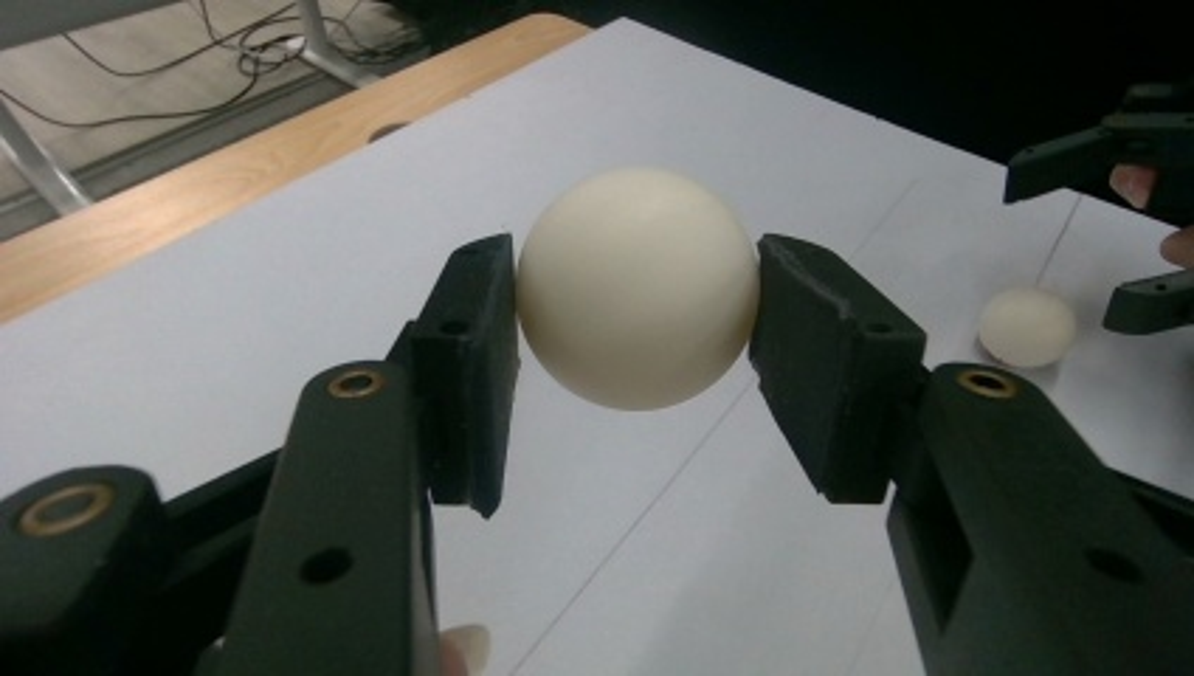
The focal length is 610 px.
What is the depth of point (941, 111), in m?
0.900
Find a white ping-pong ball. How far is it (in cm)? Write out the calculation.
Position in the image: (1026, 322)
Edges: (1026, 288), (1026, 367)
Size in the image = 367 - 288 = 79 px
True size ≈ 3.9 cm
Distance from the camera = focal length · true size / size in the image = 610 · 3.9 / 79 = 30.1 cm
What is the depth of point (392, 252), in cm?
34.5
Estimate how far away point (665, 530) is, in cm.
24.6
